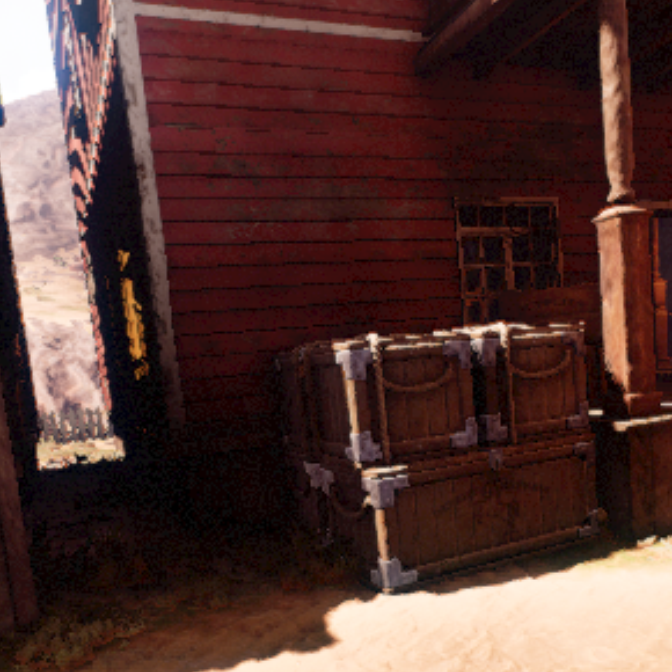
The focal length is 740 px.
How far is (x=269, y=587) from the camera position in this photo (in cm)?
548

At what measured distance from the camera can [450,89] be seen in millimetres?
8626

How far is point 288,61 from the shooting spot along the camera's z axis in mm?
8015

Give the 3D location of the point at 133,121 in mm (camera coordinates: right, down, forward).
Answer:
(-1819, -1885, 7442)

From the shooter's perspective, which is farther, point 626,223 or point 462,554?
point 626,223

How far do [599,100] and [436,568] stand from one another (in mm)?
6592

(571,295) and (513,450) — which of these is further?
(571,295)

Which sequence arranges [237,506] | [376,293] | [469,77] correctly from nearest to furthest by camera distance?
[237,506] < [376,293] < [469,77]

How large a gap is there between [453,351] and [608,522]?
2088mm

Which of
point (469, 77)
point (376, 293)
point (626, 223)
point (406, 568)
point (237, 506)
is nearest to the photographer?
point (406, 568)

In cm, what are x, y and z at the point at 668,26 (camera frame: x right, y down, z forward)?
(341, -306, 786)

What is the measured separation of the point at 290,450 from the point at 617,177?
3603mm

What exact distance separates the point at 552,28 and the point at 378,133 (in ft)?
6.69

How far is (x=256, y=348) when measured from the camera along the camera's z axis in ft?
25.2

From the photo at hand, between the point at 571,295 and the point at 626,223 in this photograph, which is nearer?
the point at 626,223

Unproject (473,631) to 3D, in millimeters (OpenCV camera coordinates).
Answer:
(830, 1776, 4159)

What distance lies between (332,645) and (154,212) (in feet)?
15.3

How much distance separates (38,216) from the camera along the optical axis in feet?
155

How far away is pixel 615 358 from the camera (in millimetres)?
5965

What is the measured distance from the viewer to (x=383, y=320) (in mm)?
8155

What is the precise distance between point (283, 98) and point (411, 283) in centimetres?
224

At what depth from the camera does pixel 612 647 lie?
12.1 ft

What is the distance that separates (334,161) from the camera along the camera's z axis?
8.12 meters
